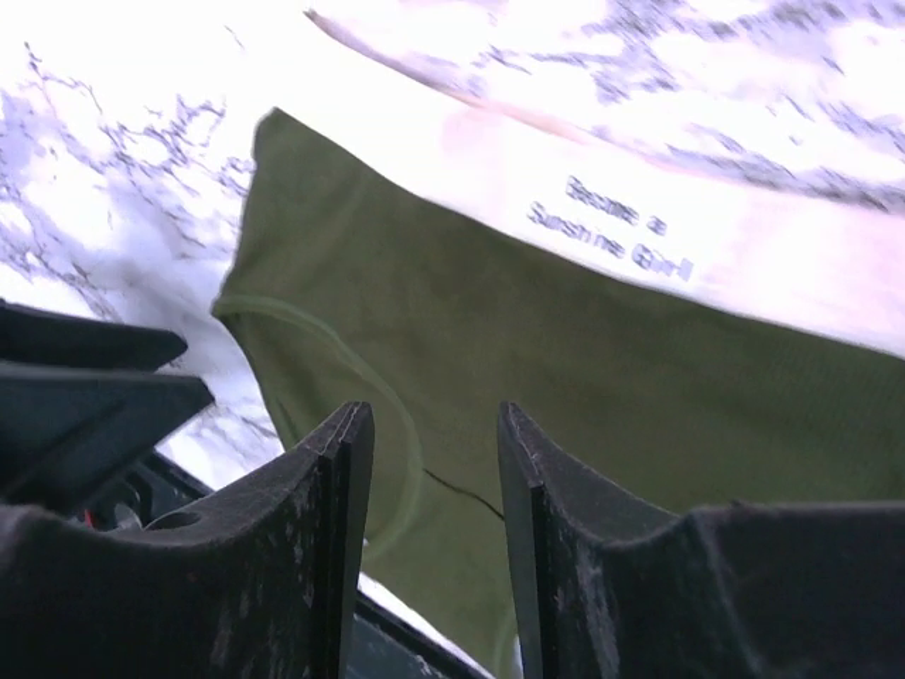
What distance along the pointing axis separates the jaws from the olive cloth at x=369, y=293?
Roughly 8.9 centimetres.

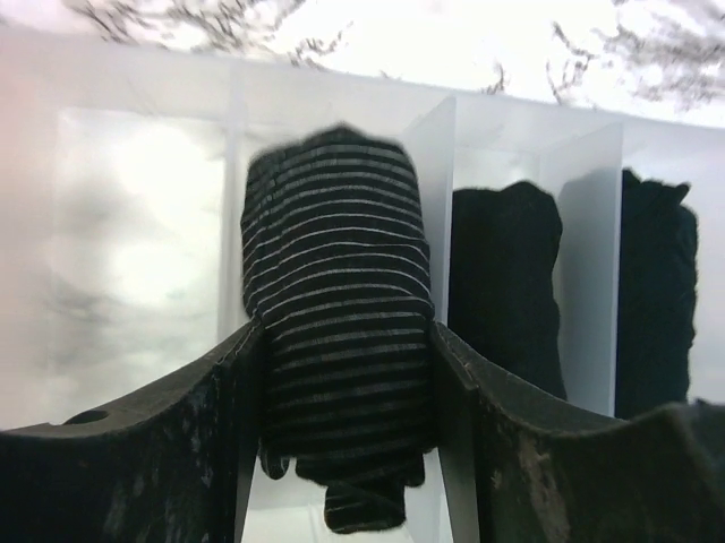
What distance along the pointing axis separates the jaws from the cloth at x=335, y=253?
Roughly 0.9 centimetres.

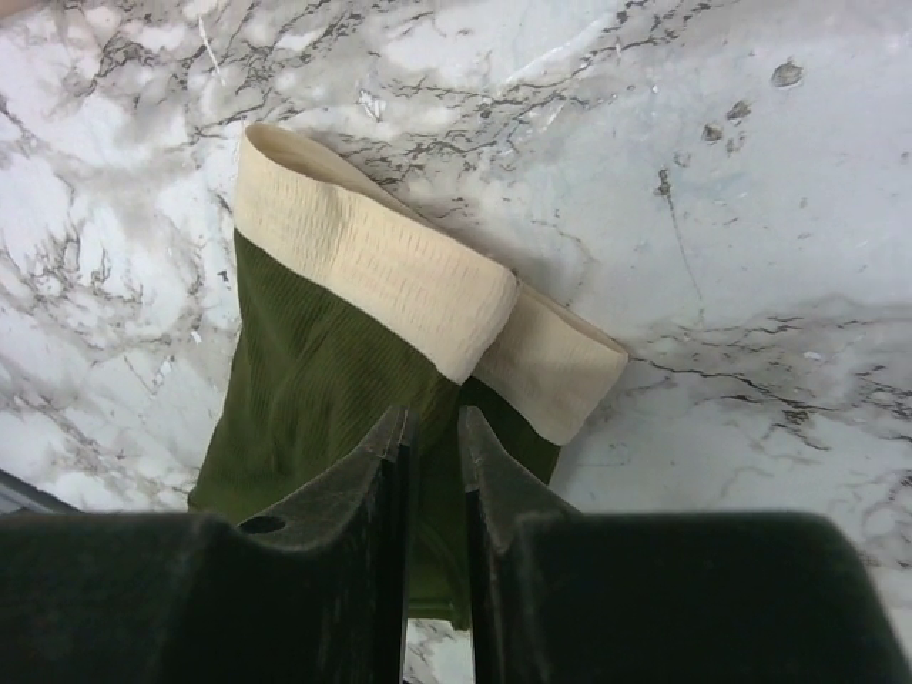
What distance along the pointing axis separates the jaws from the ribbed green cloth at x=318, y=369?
Roughly 4.3 centimetres.

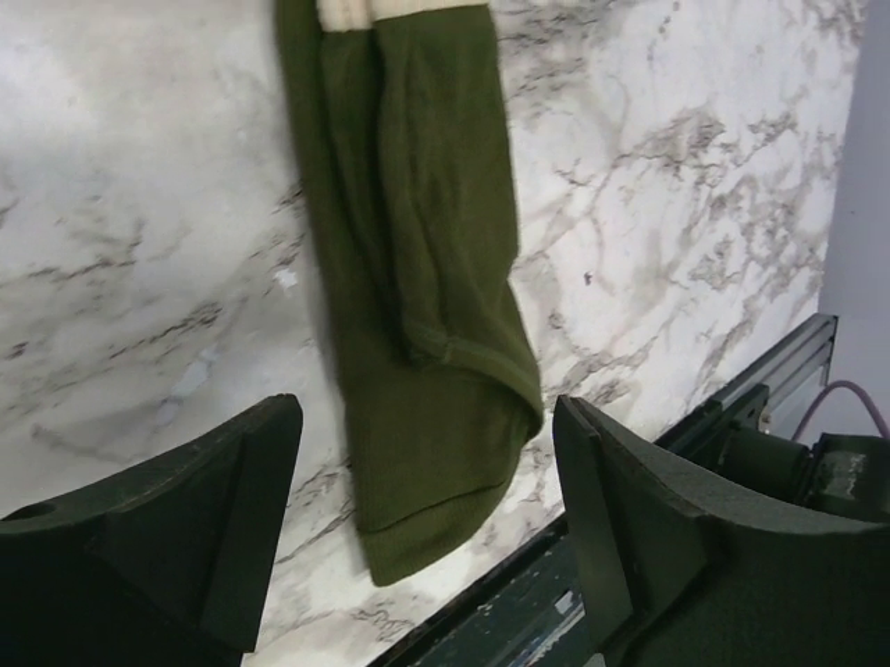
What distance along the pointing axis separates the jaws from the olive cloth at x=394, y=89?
Roughly 8.1 centimetres.

